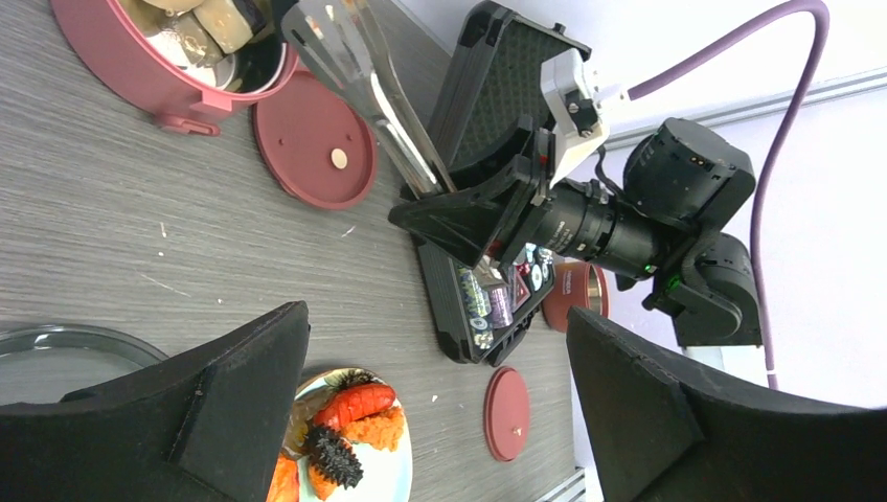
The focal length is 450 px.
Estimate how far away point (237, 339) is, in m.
0.105
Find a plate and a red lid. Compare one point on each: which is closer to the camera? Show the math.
Plate: at (386, 483), depth ≈ 46.1 cm
Red lid: at (506, 407), depth ≈ 70.6 cm
Depths: 46.1 < 70.6
Closer to the camera: plate
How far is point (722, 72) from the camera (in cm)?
81.4
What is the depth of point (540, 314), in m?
0.883
